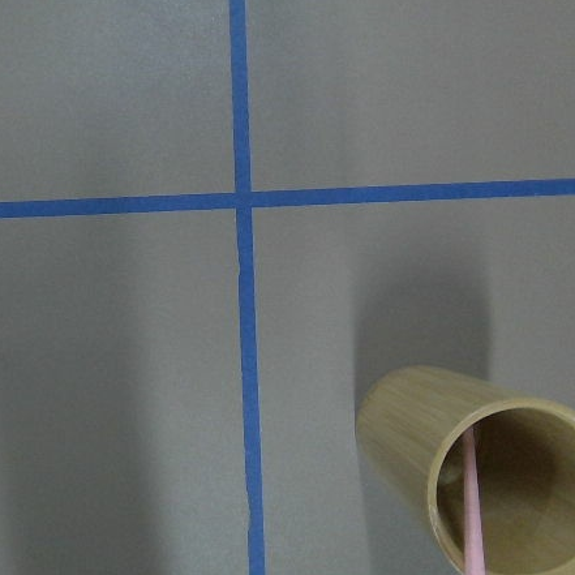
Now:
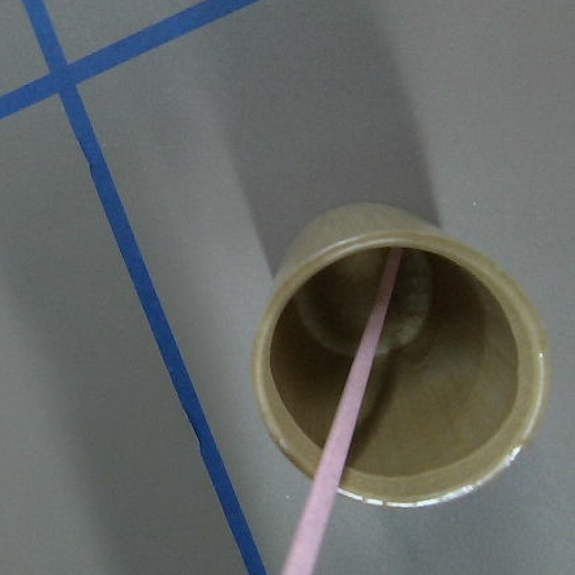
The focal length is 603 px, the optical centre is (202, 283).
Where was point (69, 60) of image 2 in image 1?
[253, 189]
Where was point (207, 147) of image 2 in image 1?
[336, 288]
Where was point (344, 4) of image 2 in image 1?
[462, 226]
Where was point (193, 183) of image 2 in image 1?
[316, 310]
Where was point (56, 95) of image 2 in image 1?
[233, 210]
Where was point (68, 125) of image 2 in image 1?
[233, 235]
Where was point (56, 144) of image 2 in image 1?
[219, 245]
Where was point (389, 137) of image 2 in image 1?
[467, 325]
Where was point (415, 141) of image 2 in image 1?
[484, 334]
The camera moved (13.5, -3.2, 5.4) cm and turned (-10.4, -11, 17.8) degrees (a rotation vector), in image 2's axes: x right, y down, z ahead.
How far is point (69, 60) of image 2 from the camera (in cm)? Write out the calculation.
In image 1: (253, 189)
Lens distortion: small
With the camera's turn undone = (253, 189) rotated by (10.4, 11, -17.8) degrees = (325, 38)
Shift in x = 325 - 69 = 256 px
Pixels from centre = 325 - 202 = 123 px
Depth = (focal length * move right - pixels from centre * move ahead) / shift = (603 * 13.5 - 123 * 5.4) / 256 = (8140.5 - 664.2) / 256 = 7476.3 / 256 = 29.2 cm
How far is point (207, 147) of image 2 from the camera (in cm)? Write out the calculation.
In image 1: (336, 288)
Lens distortion: small
With the camera's turn undone = (336, 288) rotated by (10.4, 11, -17.8) degrees = (444, 111)
Shift in x = 444 - 207 = 237 px
Pixels from centre = 444 - 202 = 242 px
Depth = (focal length * move right - pixels from centre * move ahead) / shift = (603 * 13.5 - 242 * 5.4) / 237 = (8140.5 - 1306.8) / 237 = 6833.7 / 237 = 28.8 cm
